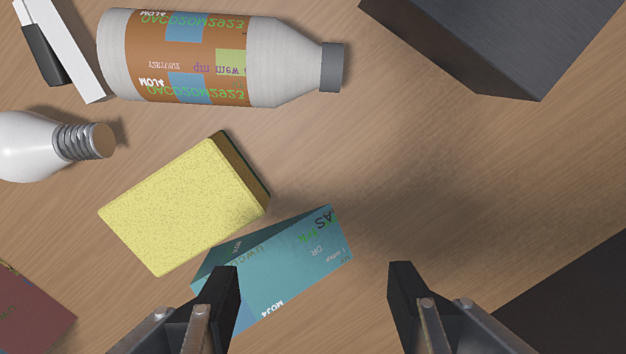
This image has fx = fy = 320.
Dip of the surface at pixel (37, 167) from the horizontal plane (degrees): 46°
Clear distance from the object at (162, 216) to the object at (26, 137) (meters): 0.025 meters
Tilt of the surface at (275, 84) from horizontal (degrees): 37°
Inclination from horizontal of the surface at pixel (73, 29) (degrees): 90°
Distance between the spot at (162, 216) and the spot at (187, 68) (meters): 0.107 meters
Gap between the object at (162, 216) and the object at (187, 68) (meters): 0.021 meters
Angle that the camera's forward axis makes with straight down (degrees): 18°
